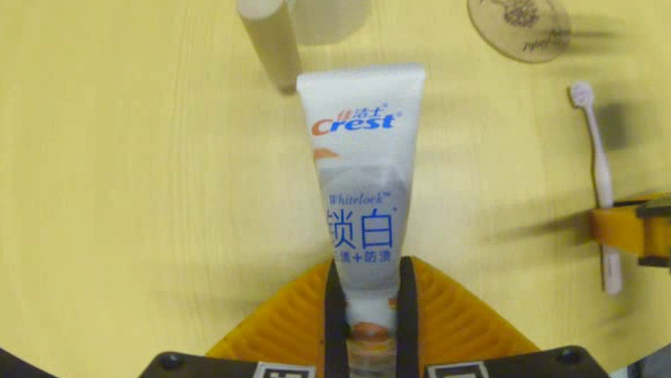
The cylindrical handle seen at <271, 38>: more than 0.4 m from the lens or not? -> No.
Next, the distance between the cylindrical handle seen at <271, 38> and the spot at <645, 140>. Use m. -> 0.326 m.
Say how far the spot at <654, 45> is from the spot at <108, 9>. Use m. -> 0.574 m.
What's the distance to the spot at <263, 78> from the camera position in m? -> 0.255 m.
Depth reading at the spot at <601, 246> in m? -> 0.239 m.
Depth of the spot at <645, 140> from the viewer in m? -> 0.241 m.
